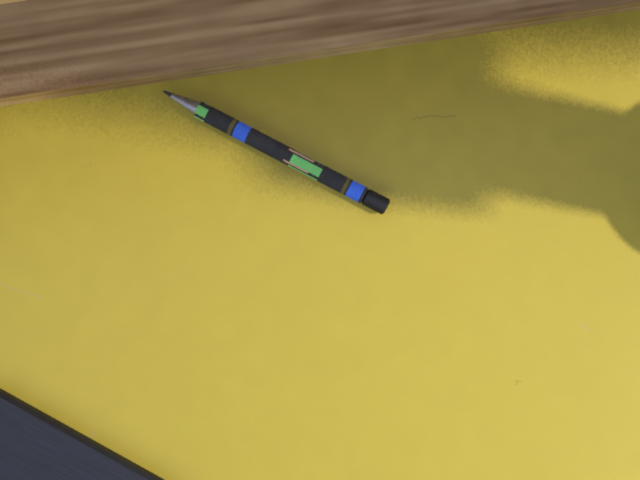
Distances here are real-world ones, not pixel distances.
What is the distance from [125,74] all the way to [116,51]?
0.012 m

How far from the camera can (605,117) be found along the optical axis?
1.815 feet

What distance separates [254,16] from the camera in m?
0.538

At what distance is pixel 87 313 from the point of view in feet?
1.788

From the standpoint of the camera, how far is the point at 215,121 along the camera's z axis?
0.544m

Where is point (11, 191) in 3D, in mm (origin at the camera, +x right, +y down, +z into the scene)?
(-155, -24, 549)

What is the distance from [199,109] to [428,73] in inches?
4.62

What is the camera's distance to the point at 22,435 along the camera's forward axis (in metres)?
0.529

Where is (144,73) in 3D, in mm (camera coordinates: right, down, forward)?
(-86, -82, 536)

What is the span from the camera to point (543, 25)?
55.6 centimetres

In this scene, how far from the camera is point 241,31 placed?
1.764ft

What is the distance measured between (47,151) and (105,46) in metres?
0.061

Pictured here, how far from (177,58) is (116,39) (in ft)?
0.104

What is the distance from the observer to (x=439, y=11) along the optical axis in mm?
539

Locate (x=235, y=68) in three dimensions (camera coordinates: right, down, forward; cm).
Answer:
(-4.3, -8.6, 54.9)

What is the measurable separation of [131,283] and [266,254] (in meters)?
0.069

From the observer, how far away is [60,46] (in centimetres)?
53.7

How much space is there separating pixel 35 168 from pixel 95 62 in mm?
63
